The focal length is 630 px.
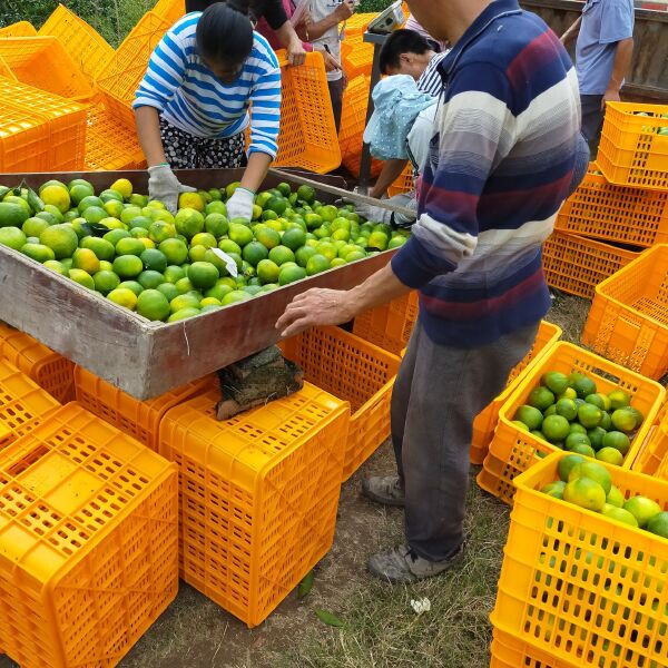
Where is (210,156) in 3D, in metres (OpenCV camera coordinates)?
(-0.86, -1.24, 4.41)

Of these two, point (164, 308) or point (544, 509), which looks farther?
point (164, 308)

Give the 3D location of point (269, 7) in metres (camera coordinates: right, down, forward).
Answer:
(-0.53, -2.70, 5.21)

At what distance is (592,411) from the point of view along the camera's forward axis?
3.62 meters

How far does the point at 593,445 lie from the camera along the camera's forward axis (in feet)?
12.0

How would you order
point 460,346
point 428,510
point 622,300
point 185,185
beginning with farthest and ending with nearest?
point 622,300 → point 185,185 → point 428,510 → point 460,346

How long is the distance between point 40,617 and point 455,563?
186 cm

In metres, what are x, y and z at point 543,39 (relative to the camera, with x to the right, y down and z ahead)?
(0.62, -0.88, 1.88)

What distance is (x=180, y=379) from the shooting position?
2.35 m

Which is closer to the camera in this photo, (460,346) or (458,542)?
(460,346)

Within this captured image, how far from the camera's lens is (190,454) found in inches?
97.9

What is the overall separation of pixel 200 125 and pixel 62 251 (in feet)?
5.80

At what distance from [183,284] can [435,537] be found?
1628 mm

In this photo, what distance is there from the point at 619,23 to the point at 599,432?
4274 millimetres

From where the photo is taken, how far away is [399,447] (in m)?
3.19

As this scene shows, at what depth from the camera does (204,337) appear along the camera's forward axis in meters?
2.39

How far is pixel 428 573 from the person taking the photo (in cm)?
298

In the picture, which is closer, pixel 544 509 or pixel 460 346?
pixel 544 509

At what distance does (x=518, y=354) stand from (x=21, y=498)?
1.89 meters

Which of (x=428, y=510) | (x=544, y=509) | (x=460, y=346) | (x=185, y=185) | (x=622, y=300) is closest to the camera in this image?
(x=544, y=509)

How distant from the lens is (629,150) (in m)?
5.15

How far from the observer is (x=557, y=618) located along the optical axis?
2078 millimetres

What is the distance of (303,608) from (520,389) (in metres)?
1.74
